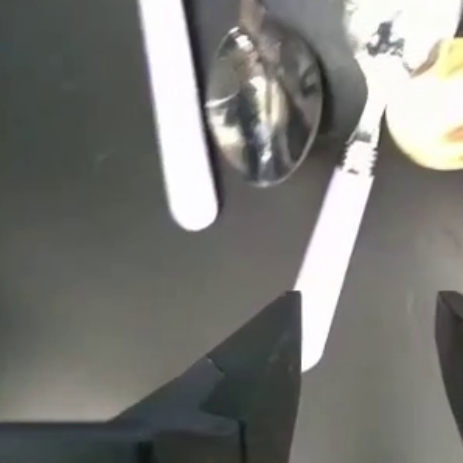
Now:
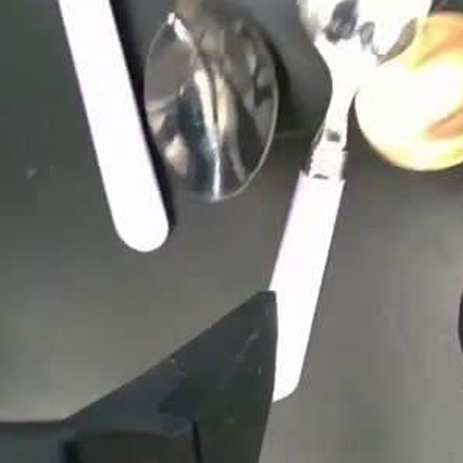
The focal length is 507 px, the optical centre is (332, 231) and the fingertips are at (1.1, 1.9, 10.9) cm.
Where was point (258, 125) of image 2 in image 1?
[304, 120]
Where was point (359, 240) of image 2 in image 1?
[384, 229]
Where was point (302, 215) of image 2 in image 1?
[333, 206]
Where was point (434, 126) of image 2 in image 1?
[454, 131]
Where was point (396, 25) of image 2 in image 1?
[426, 46]
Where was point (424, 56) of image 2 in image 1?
[450, 71]
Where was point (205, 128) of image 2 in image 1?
[258, 123]
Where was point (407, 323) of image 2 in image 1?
[421, 307]
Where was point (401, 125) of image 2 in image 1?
[426, 128]
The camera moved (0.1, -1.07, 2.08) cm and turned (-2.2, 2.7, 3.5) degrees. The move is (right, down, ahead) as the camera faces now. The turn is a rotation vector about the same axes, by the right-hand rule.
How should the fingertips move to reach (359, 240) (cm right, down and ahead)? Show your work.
Match in image 1: (384, 229)
Lens distortion: small
Corrected for the turn = (384, 229) rotated by (2.2, -2.7, -3.5) degrees = (359, 207)
Shift in y = 207 - 240 = -33 px
Pixels from centre = 207 - 231 = -24 px
Depth = (focal length * move down - pixels from centre * move ahead) / shift = (507 * (-1.07) - (-24) * 2.08) / (-33) = (-542.49 - (-49.92)) / (-33) = -492.57 / (-33) = 14.9 cm
Right of the camera = (x - centre x) * depth / focal length = (359 - 332) * 14.9 / 507 = 0.8 cm
Down from the camera = (y - centre y) * depth / focal length = (240 - 231) * 14.9 / 507 = 0.3 cm
From the fingertips = (right, down, depth) - fingertips = (0.8, 0.3, 14.9) - (1.1, 1.9, 10.9) = (-0.3, -1.6, 4.0) cm
Is that point where the fingertips would close? no
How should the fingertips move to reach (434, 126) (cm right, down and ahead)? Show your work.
Match in image 1: (454, 131)
Lens distortion: small
Corrected for the turn = (454, 131) rotated by (2.2, -2.7, -3.5) degrees = (423, 105)
Shift in y = 105 - 126 = -21 px
Pixels from centre = 105 - 231 = -126 px
Depth = (focal length * move down - pixels from centre * move ahead) / shift = (507 * (-1.07) - (-126) * 2.08) / (-21) = (-542.49 - (-262.08)) / (-21) = -280.41 / (-21) = 13.4 cm
Right of the camera = (x - centre x) * depth / focal length = (434 - 332) * 13.4 / 507 = 2.7 cm
Down from the camera = (y - centre y) * depth / focal length = (126 - 231) * 13.4 / 507 = -2.8 cm
From the fingertips = (right, down, depth) - fingertips = (2.7, -2.8, 13.4) - (1.1, 1.9, 10.9) = (1.6, -4.7, 2.5) cm
Is that point where the fingertips would close? no
